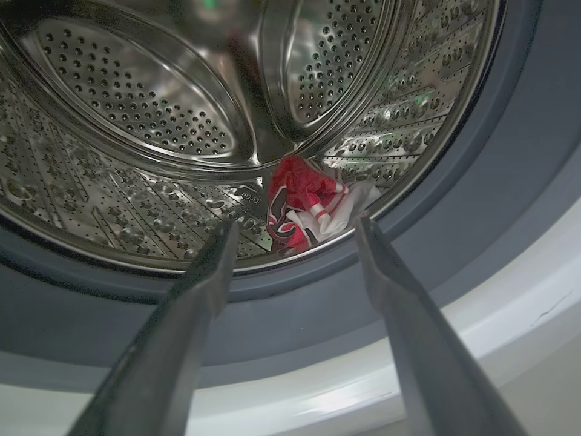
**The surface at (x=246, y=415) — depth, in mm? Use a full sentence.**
By my estimate, the surface at (x=246, y=415) is 264 millimeters from the camera.

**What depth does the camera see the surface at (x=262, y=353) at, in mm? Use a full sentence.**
The camera is separated from the surface at (x=262, y=353) by 210 millimeters.

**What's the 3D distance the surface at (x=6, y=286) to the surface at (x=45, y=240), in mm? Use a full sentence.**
Measured point to point, the surface at (x=6, y=286) and the surface at (x=45, y=240) are 34 millimeters apart.

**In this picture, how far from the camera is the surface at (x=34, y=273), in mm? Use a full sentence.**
The camera is separated from the surface at (x=34, y=273) by 165 millimeters.

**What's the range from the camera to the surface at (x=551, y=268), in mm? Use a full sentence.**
By my estimate, the surface at (x=551, y=268) is 189 millimeters from the camera.

